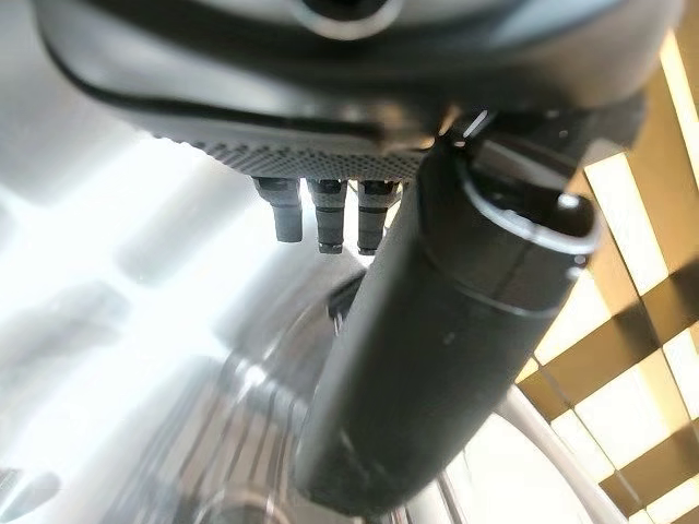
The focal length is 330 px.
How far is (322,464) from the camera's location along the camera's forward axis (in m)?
0.087

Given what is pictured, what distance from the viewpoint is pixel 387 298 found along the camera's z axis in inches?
2.62

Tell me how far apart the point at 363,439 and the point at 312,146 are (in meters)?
0.067

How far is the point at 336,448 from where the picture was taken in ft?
0.272

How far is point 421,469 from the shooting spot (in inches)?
3.11

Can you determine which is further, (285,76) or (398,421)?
(398,421)

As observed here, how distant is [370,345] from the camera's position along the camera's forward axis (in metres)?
0.071

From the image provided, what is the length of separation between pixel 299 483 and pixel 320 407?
0.094 feet

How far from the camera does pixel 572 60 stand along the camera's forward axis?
0.044 m

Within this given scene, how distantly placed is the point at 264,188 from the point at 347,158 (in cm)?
4.8

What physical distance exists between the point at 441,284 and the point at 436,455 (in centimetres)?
4.4

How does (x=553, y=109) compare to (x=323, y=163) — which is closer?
(x=553, y=109)

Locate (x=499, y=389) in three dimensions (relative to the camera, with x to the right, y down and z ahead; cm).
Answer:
(2.9, 2.3, 6.9)

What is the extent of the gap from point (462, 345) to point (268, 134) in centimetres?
5.5

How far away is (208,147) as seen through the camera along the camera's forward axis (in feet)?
0.229

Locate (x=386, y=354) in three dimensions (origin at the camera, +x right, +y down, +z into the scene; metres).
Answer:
(0.005, 0.015, 0.068)

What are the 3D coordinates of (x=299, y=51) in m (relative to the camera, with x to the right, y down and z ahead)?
(-0.009, -0.033, 0.048)

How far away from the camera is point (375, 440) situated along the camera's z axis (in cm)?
7.7

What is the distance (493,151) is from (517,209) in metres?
0.011

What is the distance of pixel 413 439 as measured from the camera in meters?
0.074
